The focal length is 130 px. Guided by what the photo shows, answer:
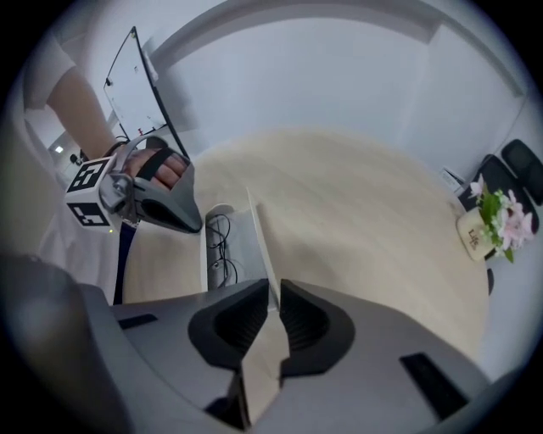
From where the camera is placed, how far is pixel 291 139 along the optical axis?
0.41m

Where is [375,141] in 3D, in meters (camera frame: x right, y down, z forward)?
(0.426, -0.316, 0.408)

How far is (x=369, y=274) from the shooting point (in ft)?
0.49

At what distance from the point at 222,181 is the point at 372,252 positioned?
1.090 feet

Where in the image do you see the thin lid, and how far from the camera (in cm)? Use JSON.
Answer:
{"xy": [264, 247], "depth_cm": 18.0}

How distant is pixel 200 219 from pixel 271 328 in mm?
186

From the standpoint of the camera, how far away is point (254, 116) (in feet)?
2.47

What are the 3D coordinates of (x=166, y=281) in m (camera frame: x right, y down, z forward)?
(-0.174, 0.105, 0.158)

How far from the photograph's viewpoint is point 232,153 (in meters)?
0.38

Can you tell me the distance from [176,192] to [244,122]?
948mm

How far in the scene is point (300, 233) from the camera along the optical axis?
19.6 cm

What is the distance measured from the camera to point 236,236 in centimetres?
19.8

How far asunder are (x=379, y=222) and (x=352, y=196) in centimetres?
7.4

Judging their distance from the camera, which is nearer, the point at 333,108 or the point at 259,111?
the point at 333,108

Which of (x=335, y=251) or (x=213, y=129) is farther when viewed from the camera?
(x=213, y=129)

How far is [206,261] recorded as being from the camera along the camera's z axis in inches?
6.35

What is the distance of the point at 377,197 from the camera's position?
0.23m
